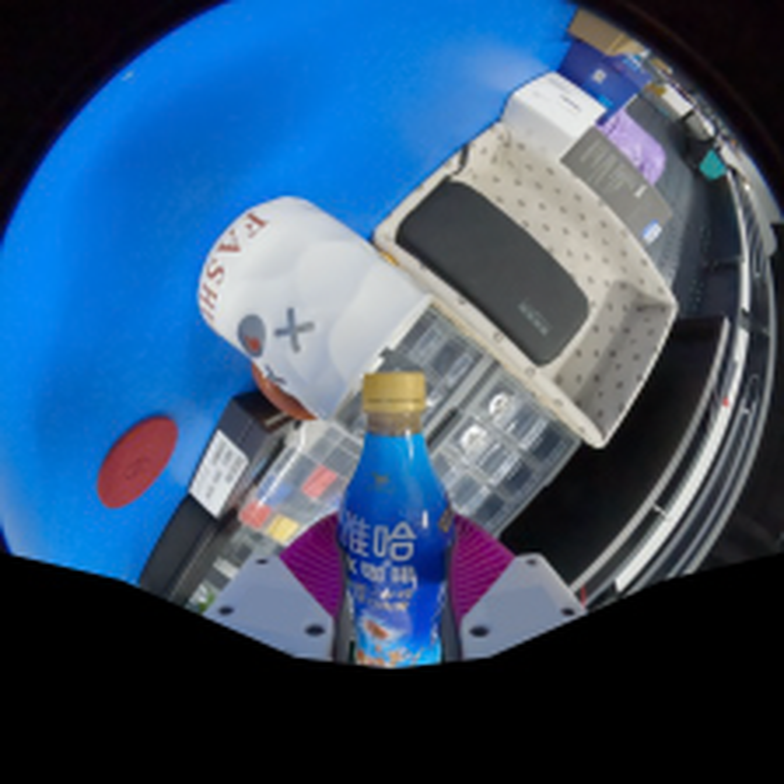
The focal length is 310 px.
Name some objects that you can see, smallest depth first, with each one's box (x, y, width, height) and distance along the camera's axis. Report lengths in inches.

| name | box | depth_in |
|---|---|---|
| white cylindrical container | [200, 196, 230, 224] | 4.1 |
| black box | [189, 392, 105, 126] | 10.1 |
| black box | [140, 497, 102, 109] | 10.2 |

